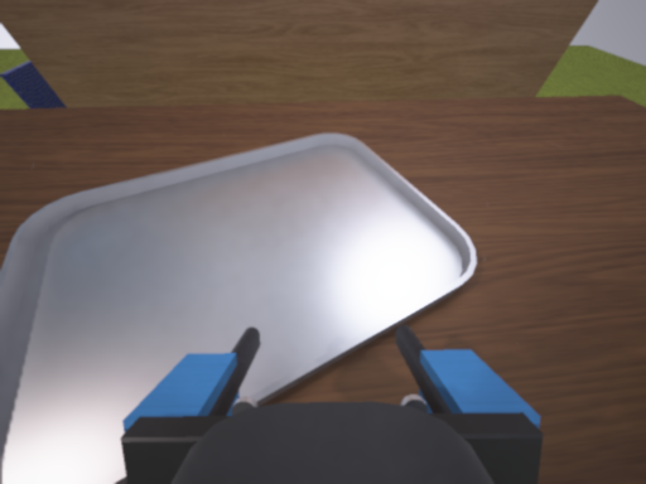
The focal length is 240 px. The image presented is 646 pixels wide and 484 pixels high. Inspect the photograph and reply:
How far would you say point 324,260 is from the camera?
18.8 centimetres

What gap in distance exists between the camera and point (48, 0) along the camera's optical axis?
1.246 ft

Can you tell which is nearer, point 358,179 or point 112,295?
point 112,295

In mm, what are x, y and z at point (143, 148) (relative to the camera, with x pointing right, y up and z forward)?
(-219, 114, 288)

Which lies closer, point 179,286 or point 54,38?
point 179,286

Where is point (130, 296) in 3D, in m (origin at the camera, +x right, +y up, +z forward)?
(-0.136, -0.039, 0.166)

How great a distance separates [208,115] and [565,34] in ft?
2.353

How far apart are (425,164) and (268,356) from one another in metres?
0.259

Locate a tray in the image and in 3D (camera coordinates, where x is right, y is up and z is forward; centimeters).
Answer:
[199, 284], at (-9.0, -3.1, 17.3)

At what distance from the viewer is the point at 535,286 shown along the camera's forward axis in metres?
0.180

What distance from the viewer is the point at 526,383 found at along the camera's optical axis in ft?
0.460

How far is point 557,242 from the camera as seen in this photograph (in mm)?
207

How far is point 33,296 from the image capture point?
6.51 inches

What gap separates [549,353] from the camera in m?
0.151

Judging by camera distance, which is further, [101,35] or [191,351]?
[101,35]

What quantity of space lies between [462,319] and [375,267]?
0.068m

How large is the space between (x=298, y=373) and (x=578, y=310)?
0.202 metres

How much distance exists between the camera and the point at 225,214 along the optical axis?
0.711ft
